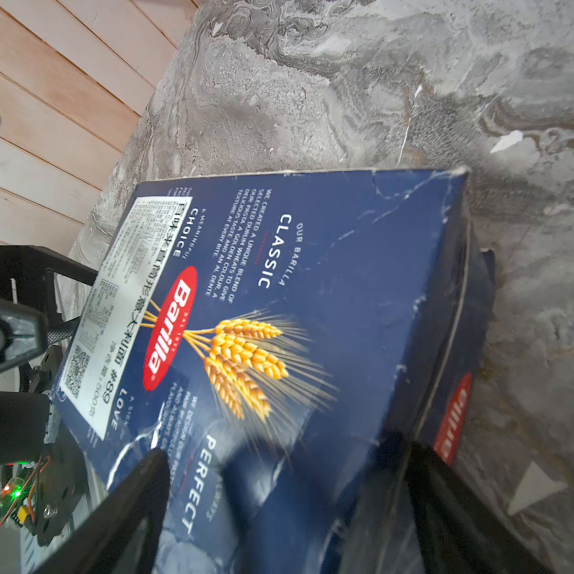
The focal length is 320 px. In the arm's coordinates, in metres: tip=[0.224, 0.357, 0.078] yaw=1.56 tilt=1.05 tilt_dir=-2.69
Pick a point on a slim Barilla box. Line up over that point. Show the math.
Slim Barilla box: at (278, 339)
Going straight down, the gripper lands at: (289, 466)
Gap right in the image ≈ 0.001 m
Gap up in the image ≈ 0.034 m
Image right, in the arm's axes = (cos(yaw), sin(yaw)) = (cos(1.56), sin(1.56)) = (0.011, 1.000)
Image up, in the arm's axes = (-sin(yaw), cos(yaw)) = (-1.000, 0.011)
Move = gap right × image right + gap up × image up = 0.001 × (0.011, 1.000) + 0.034 × (-1.000, 0.011) = (-0.034, 0.001) m
Target = tip + move = (0.224, 0.357) + (-0.034, 0.001) = (0.190, 0.358) m
Length of the move = √((-0.034)² + 0.001²) = 0.034 m
Lined up before the move (within 0.02 m)? 0.034 ≥ 0.02, so no
